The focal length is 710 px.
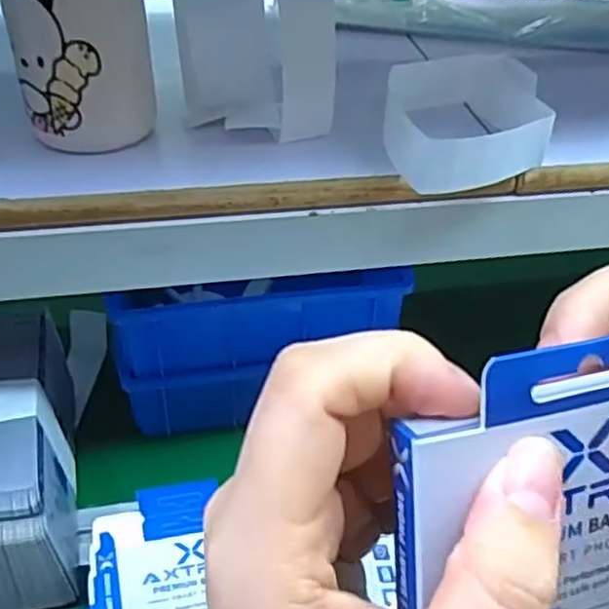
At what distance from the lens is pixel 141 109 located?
35.8 centimetres

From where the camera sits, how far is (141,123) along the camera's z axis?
1.180ft

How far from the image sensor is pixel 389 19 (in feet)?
1.679

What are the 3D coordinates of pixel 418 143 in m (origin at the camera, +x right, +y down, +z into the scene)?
(0.054, -0.077, 0.335)

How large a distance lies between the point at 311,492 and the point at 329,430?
0.013 metres

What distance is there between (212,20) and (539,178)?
188 millimetres

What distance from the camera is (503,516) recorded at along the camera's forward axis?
0.443ft

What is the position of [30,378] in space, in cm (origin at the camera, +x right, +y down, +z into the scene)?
(-16.7, 4.5, 43.8)

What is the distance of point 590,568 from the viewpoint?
0.161 metres

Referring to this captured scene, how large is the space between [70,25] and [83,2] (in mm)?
12

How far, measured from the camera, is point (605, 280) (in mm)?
167

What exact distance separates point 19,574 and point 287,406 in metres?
0.321

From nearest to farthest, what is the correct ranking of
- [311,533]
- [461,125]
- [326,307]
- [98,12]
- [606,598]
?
1. [311,533]
2. [606,598]
3. [98,12]
4. [461,125]
5. [326,307]

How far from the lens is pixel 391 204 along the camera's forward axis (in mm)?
362

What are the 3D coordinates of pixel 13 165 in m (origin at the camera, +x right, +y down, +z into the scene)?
(-0.144, -0.069, 0.355)

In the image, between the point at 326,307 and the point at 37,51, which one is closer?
the point at 37,51

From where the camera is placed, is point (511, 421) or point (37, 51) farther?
point (37, 51)

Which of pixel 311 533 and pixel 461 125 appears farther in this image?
pixel 461 125

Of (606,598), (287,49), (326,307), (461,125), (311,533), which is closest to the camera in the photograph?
(311,533)

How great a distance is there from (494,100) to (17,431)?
1.084 ft

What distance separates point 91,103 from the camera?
0.339m

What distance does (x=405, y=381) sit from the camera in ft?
0.461
